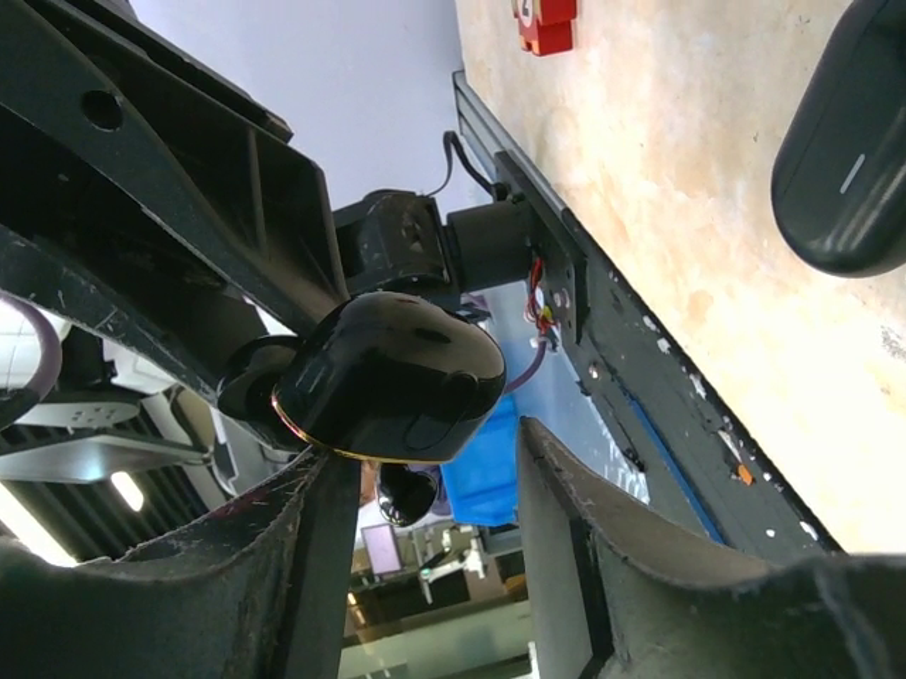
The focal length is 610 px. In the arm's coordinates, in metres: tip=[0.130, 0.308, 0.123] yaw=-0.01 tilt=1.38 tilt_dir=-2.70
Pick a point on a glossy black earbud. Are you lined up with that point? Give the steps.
Glossy black earbud: pixel (387, 392)
Spot straight below the gripper: (875, 334)
Error right in the image: about -0.004 m
Error up in the image: about 0.036 m, after correcting for the viewing angle (in raw pixels, the point is below the landing spot)
Image right, in the arm's axes = (cos(yaw), sin(yaw)) = (cos(-0.01), sin(-0.01)) = (1.000, -0.010)
Image up, in the arm's axes = (-sin(yaw), cos(yaw)) = (0.010, 1.000)
Move = error right * image right + error up * image up = -0.004 * (1.000, -0.010) + 0.036 * (0.010, 1.000) = (-0.004, 0.036) m
New position = tip + move = (0.130, 0.308) + (-0.004, 0.036) = (0.126, 0.344) m
Length of the move = sqrt((-0.004)^2 + 0.036^2) = 0.036 m
Lined up (within 0.02 m)? 0.036 >= 0.02, so no
